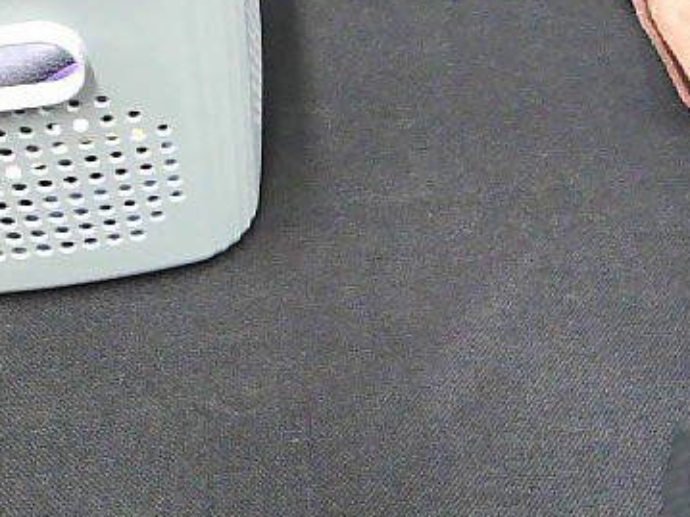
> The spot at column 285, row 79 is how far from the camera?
Depth: 52.1 cm.
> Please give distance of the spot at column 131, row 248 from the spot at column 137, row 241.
Just about 0.5 cm.
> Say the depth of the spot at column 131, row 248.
Around 41.3 cm.
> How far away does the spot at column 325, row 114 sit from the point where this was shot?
I'd estimate 50.3 cm.
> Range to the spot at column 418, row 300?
Maybe 42.6 cm.
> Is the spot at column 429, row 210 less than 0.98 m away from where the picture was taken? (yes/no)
yes
